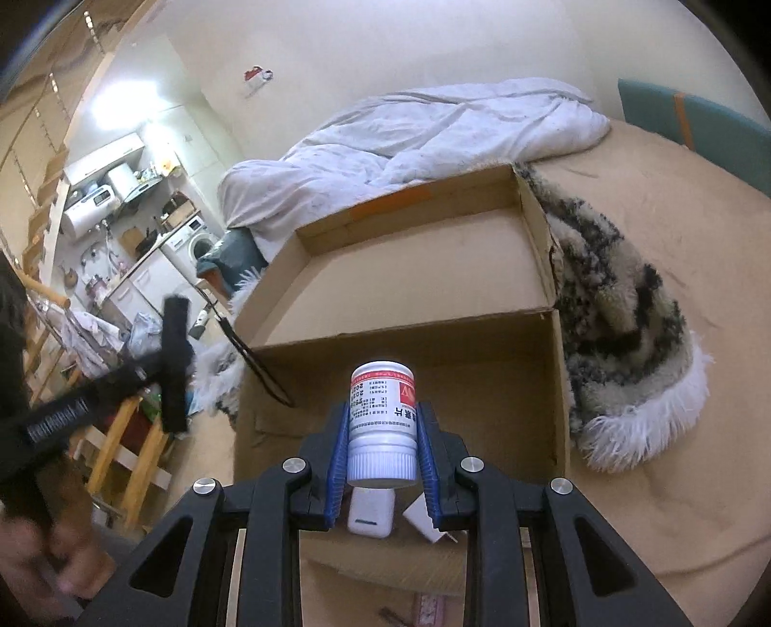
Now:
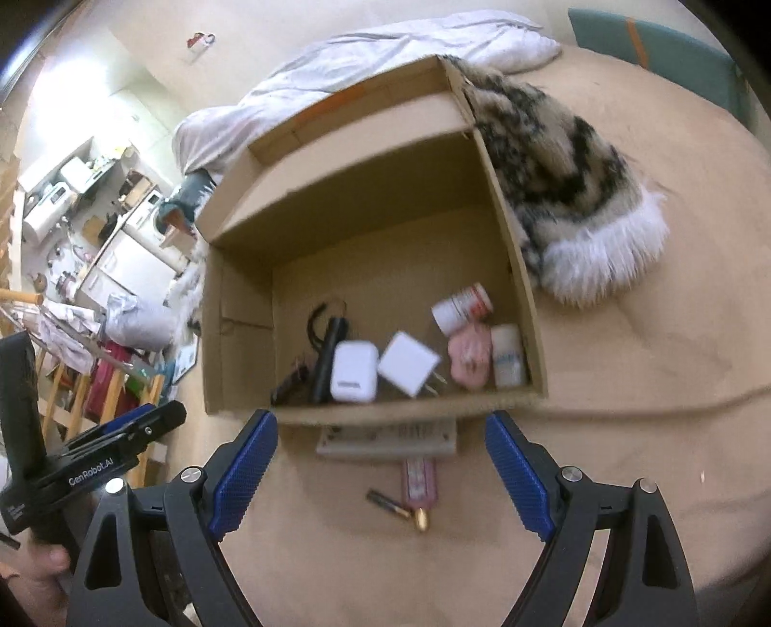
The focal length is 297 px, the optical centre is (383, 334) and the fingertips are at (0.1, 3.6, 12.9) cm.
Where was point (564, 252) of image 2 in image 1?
[607, 425]
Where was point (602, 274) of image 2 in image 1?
[637, 453]
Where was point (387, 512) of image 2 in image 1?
out of view
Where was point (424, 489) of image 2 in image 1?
[434, 619]
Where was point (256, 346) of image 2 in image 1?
[285, 455]
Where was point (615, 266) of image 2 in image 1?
[651, 444]
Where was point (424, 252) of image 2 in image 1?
[470, 399]
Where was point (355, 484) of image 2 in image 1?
[370, 601]
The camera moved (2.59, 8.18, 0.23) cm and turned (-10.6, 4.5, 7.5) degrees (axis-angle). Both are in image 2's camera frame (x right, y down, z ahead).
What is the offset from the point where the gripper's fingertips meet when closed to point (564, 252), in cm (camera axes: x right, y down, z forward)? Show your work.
In image 1: (607, 425)
Lens distortion: too large to triangulate
Depth ≈ 20.0 cm
Right of the camera ≈ 14.6 cm
Down from the camera ≈ -6.6 cm
From the fingertips = (right, down, depth) − fingertips = (14.6, -6.6, 20.0) − (0.1, 3.6, 12.9) = (14.5, -10.2, 7.1) cm
Would the fingertips close on that exact spot? no
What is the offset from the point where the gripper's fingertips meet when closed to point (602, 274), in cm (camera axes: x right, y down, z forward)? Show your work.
In image 1: (637, 453)
Lens distortion: too large to triangulate
Depth ≈ 18.0 cm
Right of the camera ≈ 16.9 cm
Down from the camera ≈ -4.7 cm
From the fingertips = (right, down, depth) − fingertips = (16.9, -4.7, 18.0) − (0.1, 3.6, 12.9) = (16.8, -8.3, 5.1) cm
Would the fingertips close on that exact spot? no
